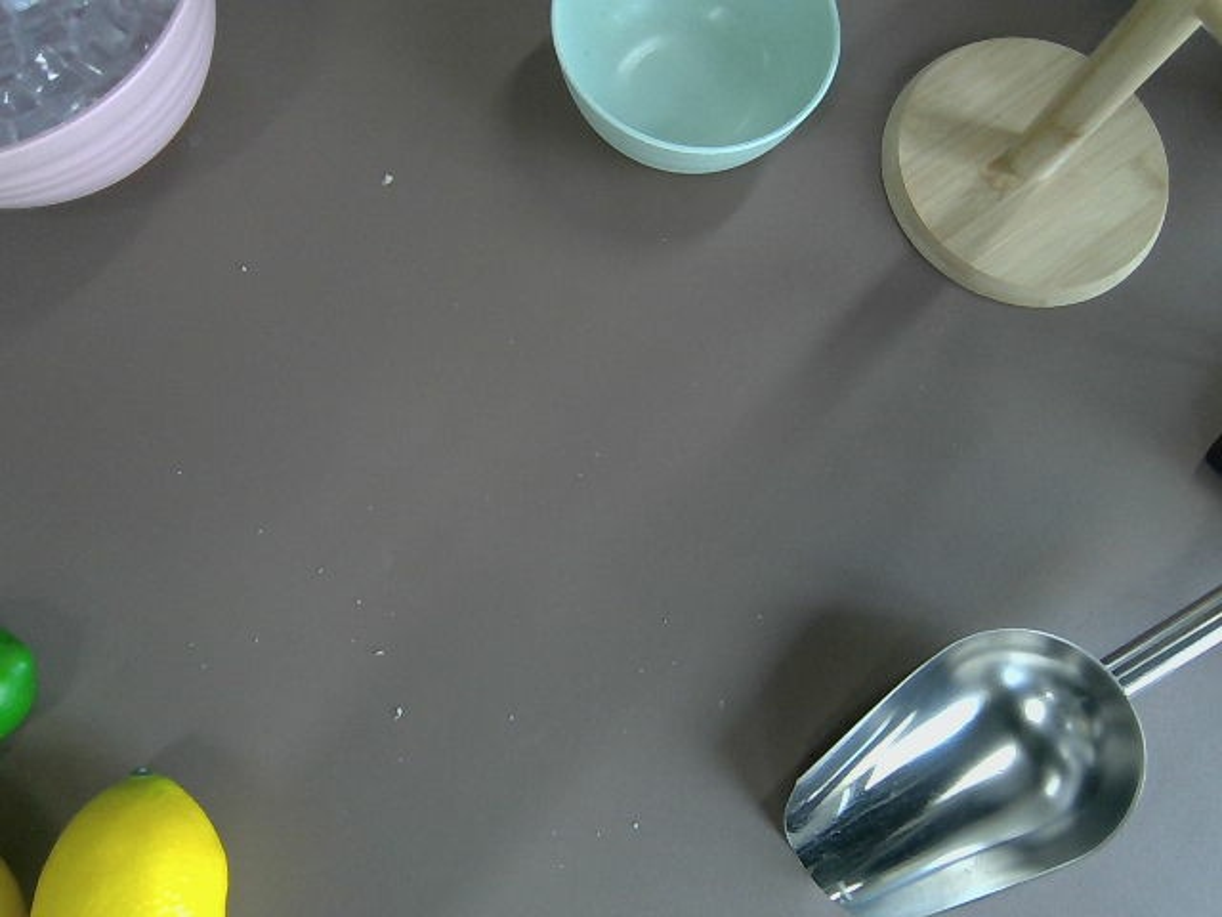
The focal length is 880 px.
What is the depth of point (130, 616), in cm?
38.5
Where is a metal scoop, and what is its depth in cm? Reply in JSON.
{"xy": [974, 765], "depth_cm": 37.8}
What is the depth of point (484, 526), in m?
0.404
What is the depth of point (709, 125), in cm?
44.7
